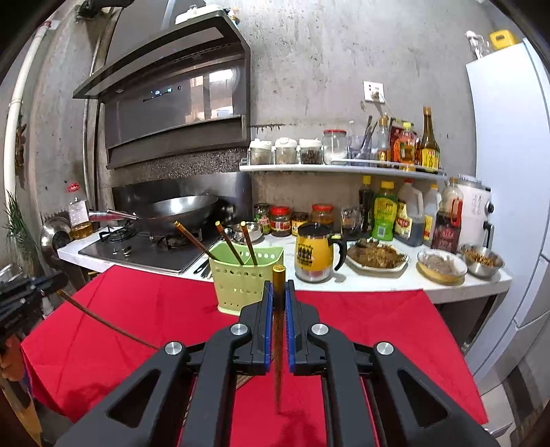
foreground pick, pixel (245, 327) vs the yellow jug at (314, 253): Pixel (245, 327).
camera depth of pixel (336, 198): 0.831 meters.
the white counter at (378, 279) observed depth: 0.531 meters.
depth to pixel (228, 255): 0.452 meters.
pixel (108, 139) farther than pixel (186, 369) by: 0.768 meters.
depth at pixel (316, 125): 0.747 meters.
